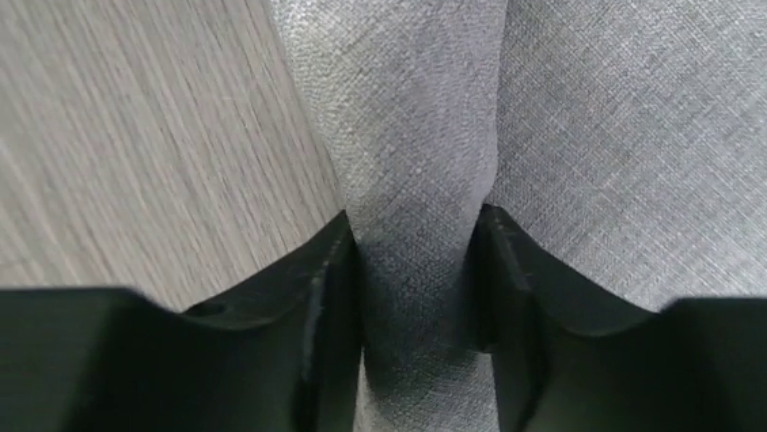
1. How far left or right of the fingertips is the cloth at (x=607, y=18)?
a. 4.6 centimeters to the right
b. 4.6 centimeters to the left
a
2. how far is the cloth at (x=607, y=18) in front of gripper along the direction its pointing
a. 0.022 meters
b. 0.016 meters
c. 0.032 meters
c
